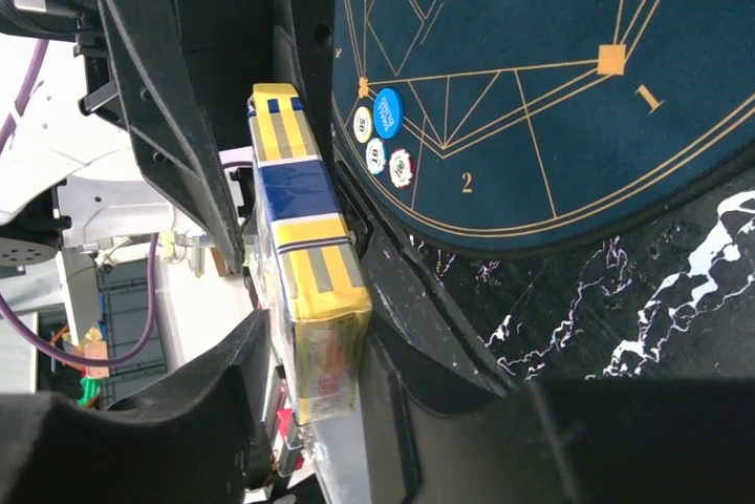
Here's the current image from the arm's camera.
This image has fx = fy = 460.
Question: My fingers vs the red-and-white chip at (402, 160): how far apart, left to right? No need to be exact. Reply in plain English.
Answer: Something like 9 centimeters right.

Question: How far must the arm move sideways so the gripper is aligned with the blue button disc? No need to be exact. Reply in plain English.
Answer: Something like 8 centimeters right.

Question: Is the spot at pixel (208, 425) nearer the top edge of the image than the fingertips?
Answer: No.

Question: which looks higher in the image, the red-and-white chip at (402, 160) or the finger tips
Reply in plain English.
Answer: In the image, the red-and-white chip at (402, 160) appears higher than the finger tips.

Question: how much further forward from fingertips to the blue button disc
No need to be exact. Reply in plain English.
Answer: Around 34 centimeters to go.

